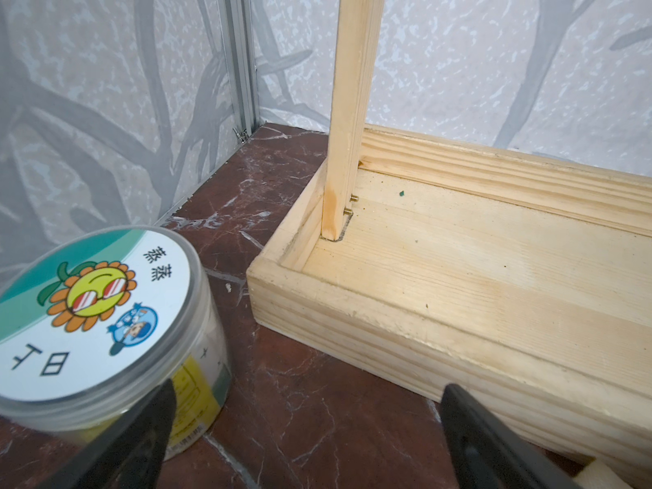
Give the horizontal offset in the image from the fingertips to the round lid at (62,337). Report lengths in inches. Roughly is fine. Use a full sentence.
The left-right offset of the round lid at (62,337) with respect to the end effector is 3 inches to the left.
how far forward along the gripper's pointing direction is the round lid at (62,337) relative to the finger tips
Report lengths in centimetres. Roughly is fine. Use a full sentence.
For the fingertips to be even with the round lid at (62,337), the arm must advance 1 centimetre.
